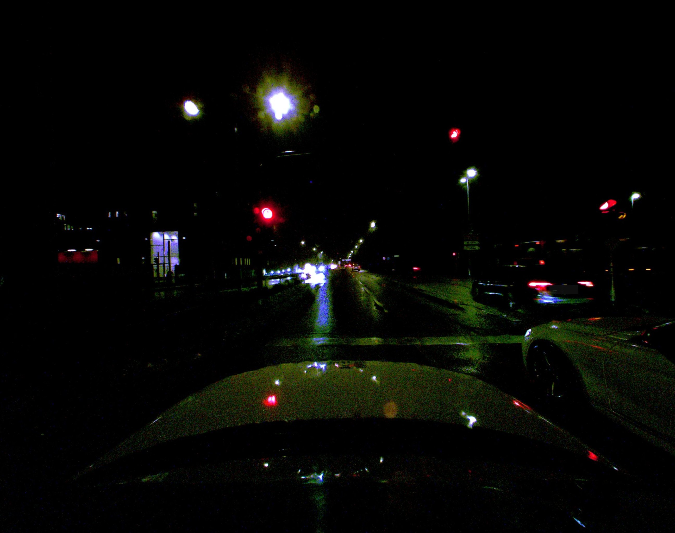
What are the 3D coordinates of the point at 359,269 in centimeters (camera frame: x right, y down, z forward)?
(422, 99, 6151)

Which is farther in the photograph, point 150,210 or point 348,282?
point 150,210

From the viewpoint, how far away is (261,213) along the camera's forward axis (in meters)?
8.85

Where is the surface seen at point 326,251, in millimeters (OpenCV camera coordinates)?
(-2627, -2281, 42414)

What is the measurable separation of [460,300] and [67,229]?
1128 cm

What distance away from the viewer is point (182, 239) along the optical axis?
42619mm

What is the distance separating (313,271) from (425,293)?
126ft

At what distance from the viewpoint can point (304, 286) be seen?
612 inches

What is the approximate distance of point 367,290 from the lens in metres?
15.3

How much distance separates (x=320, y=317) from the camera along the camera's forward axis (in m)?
7.57

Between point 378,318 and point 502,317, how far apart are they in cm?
351

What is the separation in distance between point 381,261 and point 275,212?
149ft

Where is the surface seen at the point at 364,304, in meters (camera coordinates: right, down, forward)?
(0.90, 1.54, 10.03)

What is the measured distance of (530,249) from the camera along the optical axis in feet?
65.8

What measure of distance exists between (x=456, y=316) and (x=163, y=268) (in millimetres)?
38909

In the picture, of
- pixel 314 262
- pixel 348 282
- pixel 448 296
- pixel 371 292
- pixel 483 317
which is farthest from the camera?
pixel 314 262

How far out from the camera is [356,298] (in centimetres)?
1150

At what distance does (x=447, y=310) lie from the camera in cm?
846

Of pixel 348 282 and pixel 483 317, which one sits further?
pixel 348 282

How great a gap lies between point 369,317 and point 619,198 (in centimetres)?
7173

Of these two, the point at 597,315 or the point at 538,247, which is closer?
the point at 597,315

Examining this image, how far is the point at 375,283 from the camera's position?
20487 mm

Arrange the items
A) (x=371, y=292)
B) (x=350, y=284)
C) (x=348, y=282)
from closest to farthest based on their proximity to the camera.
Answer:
(x=371, y=292)
(x=350, y=284)
(x=348, y=282)
